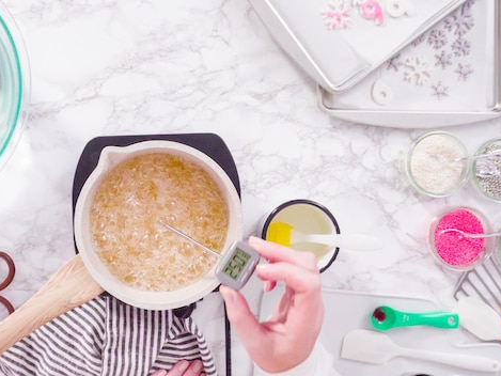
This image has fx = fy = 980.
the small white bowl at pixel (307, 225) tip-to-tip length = 3.3 inches
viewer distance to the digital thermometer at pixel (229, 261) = 38.1 inches
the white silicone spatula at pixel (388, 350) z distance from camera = 45.9 inches
